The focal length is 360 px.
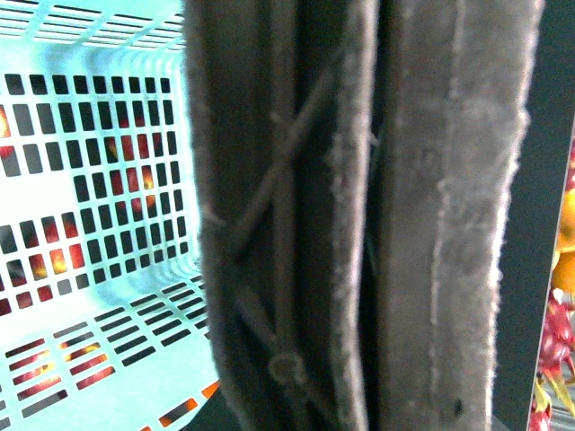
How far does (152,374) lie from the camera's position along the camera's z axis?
247 mm

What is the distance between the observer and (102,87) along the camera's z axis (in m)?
0.279

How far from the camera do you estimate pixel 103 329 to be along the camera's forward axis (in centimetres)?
29.4

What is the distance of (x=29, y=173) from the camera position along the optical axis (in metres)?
0.262

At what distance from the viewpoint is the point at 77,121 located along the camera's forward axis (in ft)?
0.898

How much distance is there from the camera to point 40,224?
273mm

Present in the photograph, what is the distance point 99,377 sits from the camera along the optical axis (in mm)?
244

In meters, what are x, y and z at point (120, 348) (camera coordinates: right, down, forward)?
(-0.128, 0.098, 0.273)

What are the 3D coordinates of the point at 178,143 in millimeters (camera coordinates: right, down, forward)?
(-101, -72, 333)

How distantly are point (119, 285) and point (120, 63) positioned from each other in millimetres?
190

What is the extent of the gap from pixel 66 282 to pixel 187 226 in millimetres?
116

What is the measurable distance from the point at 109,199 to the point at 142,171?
0.123ft

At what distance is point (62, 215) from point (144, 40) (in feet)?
0.488

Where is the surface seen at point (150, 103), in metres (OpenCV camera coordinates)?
(-0.118, -0.101, 0.307)

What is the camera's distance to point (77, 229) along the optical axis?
0.292 metres

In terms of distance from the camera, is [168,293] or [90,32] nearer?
[90,32]

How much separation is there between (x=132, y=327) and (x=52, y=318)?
0.065m

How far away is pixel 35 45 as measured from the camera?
0.245 metres

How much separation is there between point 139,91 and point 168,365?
0.221 metres

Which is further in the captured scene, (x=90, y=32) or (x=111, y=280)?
(x=111, y=280)

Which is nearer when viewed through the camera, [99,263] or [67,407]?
[67,407]
